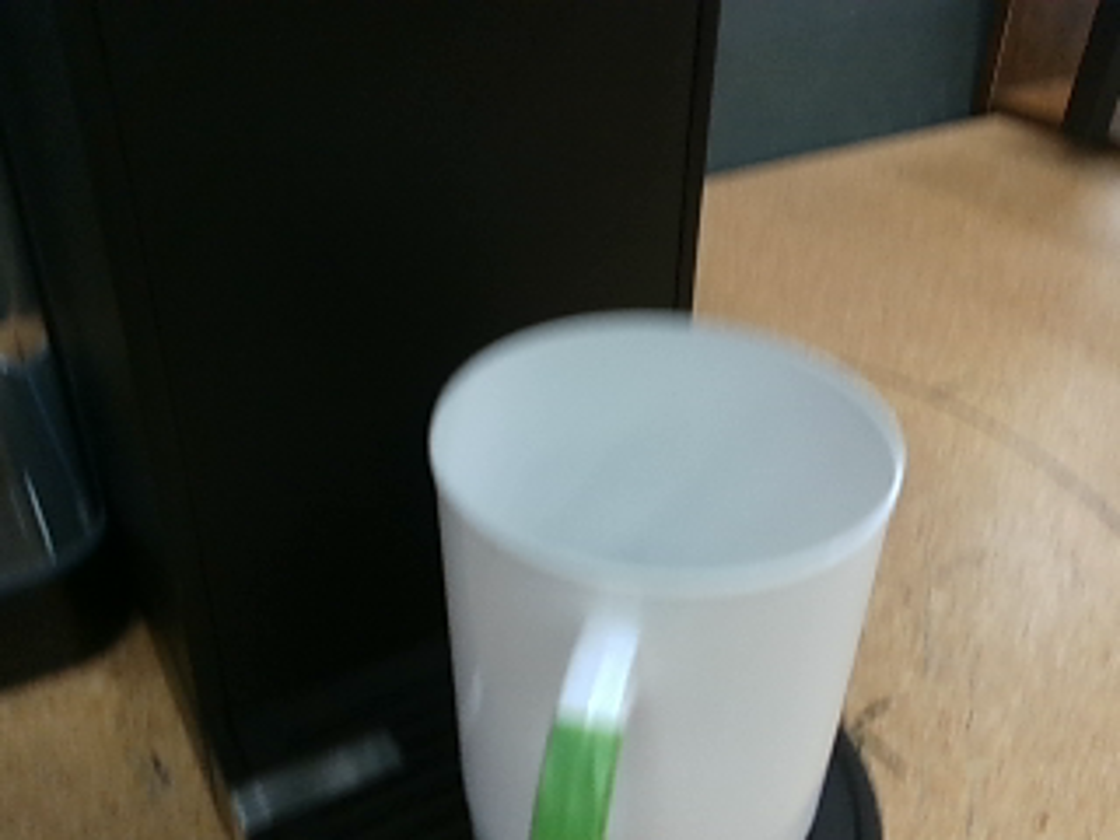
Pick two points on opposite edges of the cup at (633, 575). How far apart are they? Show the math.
True size ≈ 6.2 cm
Edge pixels: (446, 575), (873, 575)
Size in the image = 873 − 446 = 427 px
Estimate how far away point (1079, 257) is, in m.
0.526
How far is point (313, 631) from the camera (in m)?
0.225
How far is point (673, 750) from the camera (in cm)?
15.0
